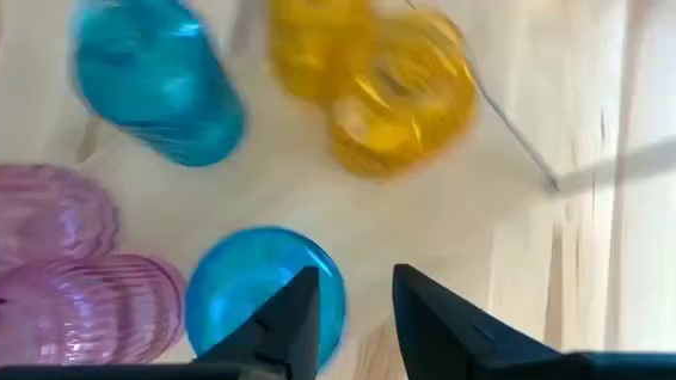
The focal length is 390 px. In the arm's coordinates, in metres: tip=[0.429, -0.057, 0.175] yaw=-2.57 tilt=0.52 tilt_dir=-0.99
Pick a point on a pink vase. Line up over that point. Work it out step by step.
Pink vase: pixel (69, 311)
Spot straight below the gripper: (338, 277)
Gap right in the image: about -0.109 m
Gap up in the image: about -0.013 m
Image right, in the arm's axes = (cos(yaw), sin(yaw)) = (cos(-2.57), sin(-2.57)) = (-0.841, -0.541)
Image up, in the arm's axes = (-sin(yaw), cos(yaw)) = (0.541, -0.841)
Move = gap right * image right + gap up * image up = -0.109 * (-0.841, -0.541) + (-0.013) * (0.541, -0.841) = (0.085, 0.070) m
Goal = tip + move = (0.429, -0.057) + (0.085, 0.070) = (0.514, 0.013) m
Distance to move = sqrt(0.085^2 + 0.070^2) = 0.110 m
Lined up before the move (within 0.02 m)? 0.110 >= 0.02, so no
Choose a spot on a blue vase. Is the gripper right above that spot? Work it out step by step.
Blue vase: pixel (152, 83)
Spot straight below the gripper: (338, 277)
Gap right in the image: about -0.082 m
Gap up in the image: about 0.081 m
Image right, in the arm's axes = (cos(yaw), sin(yaw)) = (cos(-2.57), sin(-2.57)) = (-0.841, -0.541)
Image up, in the arm's axes = (-sin(yaw), cos(yaw)) = (0.541, -0.841)
Move = gap right * image right + gap up * image up = -0.082 * (-0.841, -0.541) + 0.081 * (0.541, -0.841) = (0.113, -0.024) m
Goal = tip + move = (0.429, -0.057) + (0.113, -0.024) = (0.542, -0.081) m
Distance to move = sqrt(0.113^2 + (-0.024)^2) = 0.116 m
Lined up (within 0.02 m)? 0.116 >= 0.02, so no
